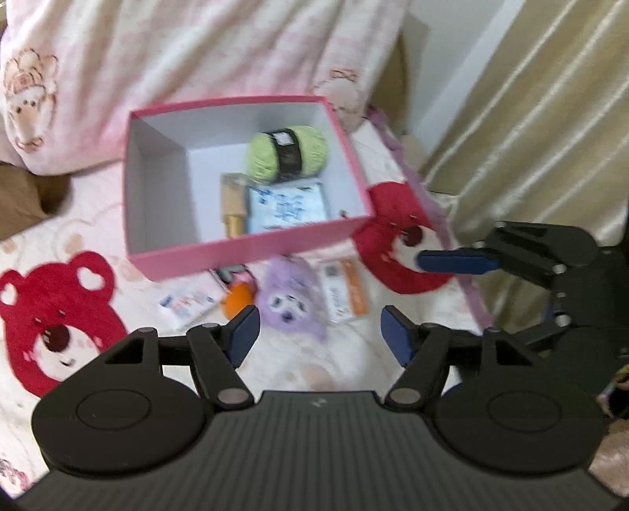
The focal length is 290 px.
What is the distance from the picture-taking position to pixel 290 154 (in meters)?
0.40

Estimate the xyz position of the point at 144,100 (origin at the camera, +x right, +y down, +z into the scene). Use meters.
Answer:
(-0.214, -0.184, 0.285)

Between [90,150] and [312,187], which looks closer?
[90,150]

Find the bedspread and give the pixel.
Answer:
(55,315)

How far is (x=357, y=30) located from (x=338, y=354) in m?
0.48

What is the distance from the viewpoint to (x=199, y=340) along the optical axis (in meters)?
0.09

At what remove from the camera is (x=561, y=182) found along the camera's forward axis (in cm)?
51.4

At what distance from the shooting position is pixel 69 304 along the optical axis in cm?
29.0

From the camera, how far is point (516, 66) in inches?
18.54

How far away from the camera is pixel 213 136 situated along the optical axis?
402mm

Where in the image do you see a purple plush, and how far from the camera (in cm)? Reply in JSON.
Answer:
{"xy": [289, 301], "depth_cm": 36.0}

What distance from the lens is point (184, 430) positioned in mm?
48

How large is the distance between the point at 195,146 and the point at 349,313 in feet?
1.11

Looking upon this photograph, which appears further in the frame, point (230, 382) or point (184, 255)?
point (184, 255)

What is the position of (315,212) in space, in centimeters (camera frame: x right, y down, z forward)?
(-0.3, -5.3, 43.6)

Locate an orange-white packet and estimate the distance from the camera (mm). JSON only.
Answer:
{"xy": [344, 293], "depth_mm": 392}

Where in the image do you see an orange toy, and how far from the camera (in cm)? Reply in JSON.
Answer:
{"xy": [236, 301], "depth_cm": 35.1}

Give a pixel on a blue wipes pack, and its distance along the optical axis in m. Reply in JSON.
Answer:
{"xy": [287, 204], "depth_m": 0.423}

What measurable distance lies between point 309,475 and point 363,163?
0.52m

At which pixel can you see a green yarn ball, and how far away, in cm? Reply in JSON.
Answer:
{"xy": [287, 155], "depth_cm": 39.6}

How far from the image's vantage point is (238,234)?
379 millimetres

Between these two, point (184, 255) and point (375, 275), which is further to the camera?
point (375, 275)

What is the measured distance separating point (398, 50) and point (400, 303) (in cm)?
56.8
